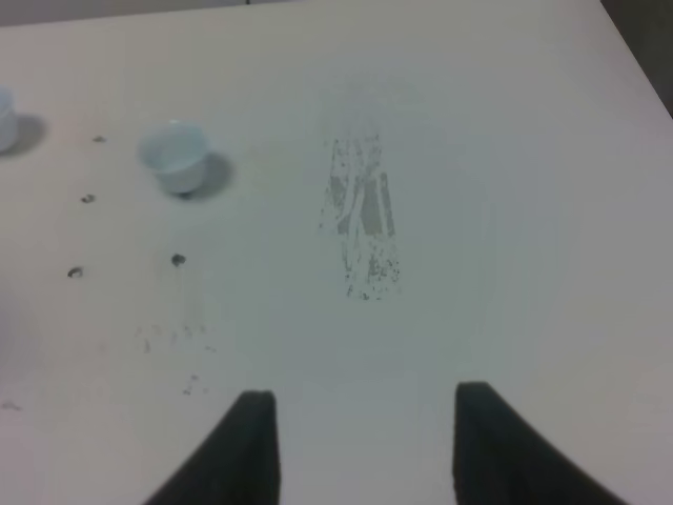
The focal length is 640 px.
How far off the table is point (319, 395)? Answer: Its height is 0.0 cm.
